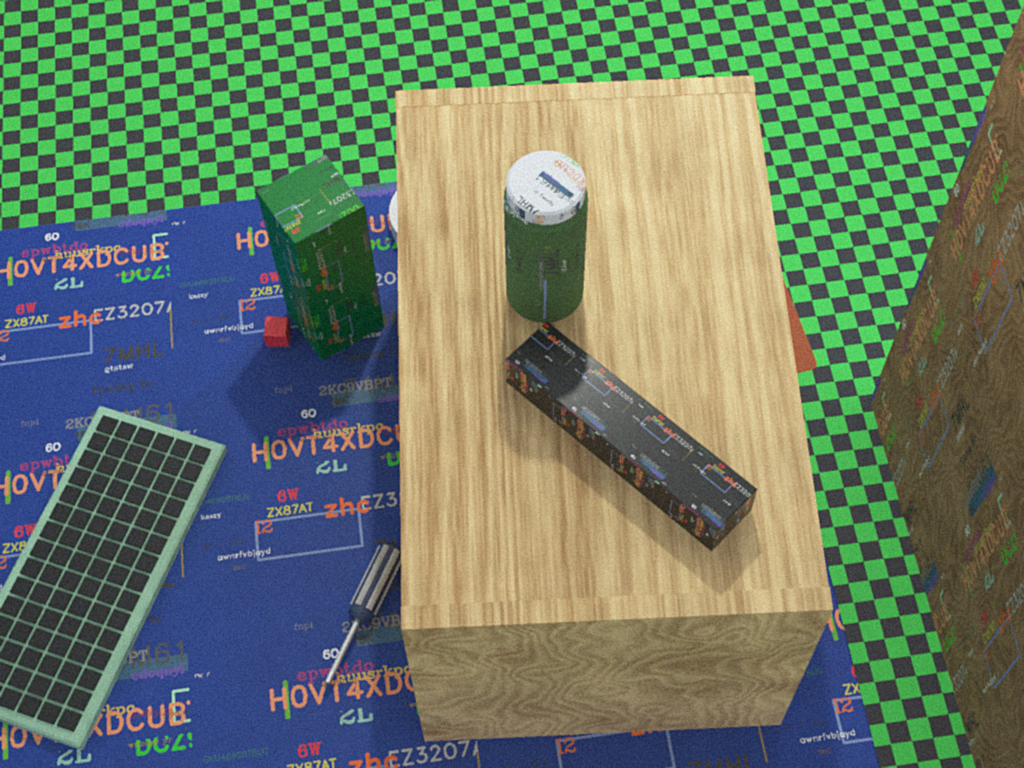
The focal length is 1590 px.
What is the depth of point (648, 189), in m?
1.30
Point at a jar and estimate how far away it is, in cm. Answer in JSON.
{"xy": [545, 236], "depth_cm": 112.7}
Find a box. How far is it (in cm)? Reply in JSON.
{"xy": [630, 435], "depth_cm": 114.8}
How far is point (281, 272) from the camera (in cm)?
148.4
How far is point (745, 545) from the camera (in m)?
1.15
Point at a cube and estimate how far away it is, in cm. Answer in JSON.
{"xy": [277, 331], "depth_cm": 153.1}
